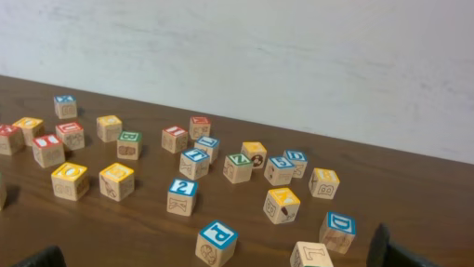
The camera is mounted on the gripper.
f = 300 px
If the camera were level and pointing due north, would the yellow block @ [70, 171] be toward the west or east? west
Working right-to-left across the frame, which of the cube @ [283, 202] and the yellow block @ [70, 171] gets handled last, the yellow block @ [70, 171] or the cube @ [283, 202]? the yellow block
